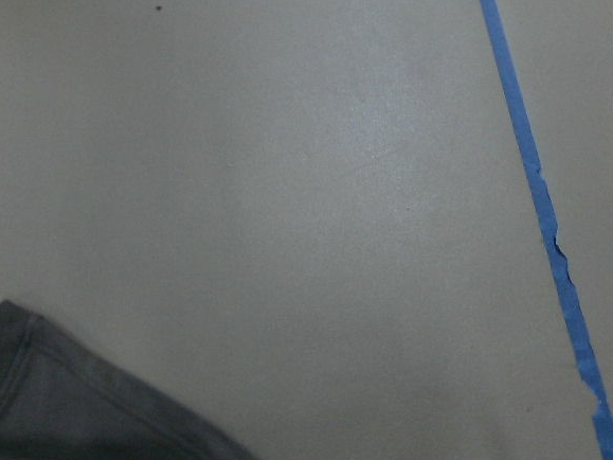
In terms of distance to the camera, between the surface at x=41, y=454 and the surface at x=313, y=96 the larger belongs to the surface at x=313, y=96.
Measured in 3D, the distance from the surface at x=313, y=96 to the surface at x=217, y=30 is 8.1 cm.
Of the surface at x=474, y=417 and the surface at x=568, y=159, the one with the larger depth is the surface at x=568, y=159.
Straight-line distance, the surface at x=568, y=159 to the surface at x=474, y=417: 15.6 cm.
